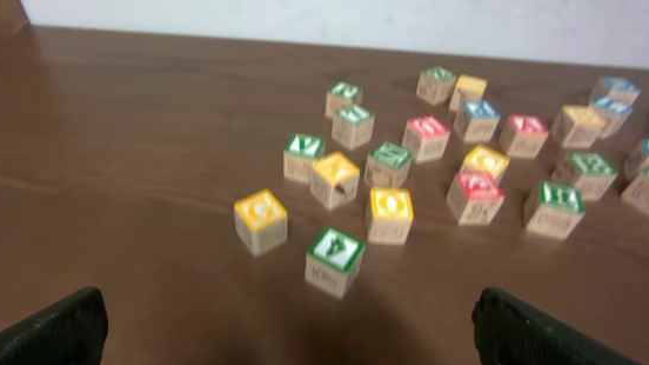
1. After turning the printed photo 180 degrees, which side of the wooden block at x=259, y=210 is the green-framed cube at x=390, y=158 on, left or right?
left
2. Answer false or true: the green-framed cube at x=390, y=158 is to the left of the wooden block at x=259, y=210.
false
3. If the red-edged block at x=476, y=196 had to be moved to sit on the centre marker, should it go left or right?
left
